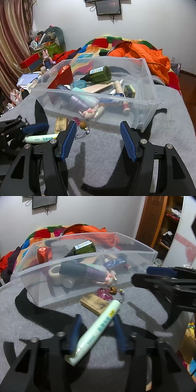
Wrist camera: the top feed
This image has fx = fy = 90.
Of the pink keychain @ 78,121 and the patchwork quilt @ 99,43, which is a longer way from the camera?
the patchwork quilt
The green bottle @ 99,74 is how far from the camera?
It's roughly 23.7 cm from the lens.
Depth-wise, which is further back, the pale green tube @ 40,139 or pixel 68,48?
Farther: pixel 68,48
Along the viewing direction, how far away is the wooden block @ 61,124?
The camera is 16.8 cm from the wooden block @ 61,124.
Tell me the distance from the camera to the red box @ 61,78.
Depth: 24.9 cm.
